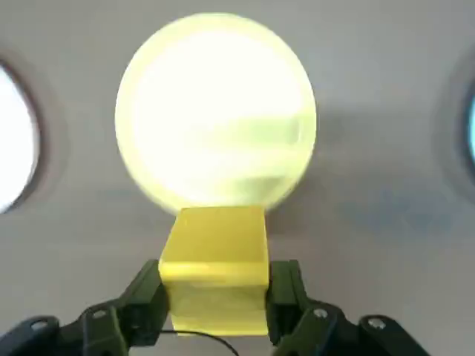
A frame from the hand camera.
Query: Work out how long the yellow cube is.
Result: 6.4 centimeters
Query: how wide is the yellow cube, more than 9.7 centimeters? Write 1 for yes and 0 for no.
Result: 0
